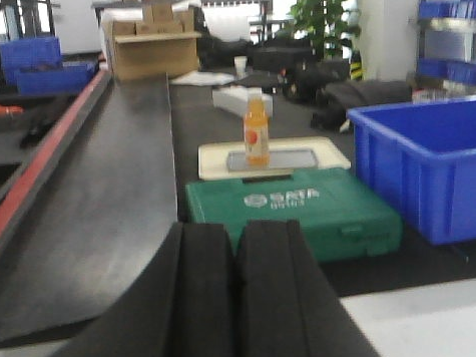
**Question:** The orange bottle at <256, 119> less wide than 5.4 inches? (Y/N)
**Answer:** Y

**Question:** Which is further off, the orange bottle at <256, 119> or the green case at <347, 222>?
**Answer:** the orange bottle

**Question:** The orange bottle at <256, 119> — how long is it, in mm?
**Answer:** 194 millimetres

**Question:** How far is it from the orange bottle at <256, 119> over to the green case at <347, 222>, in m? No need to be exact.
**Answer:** 0.48 metres

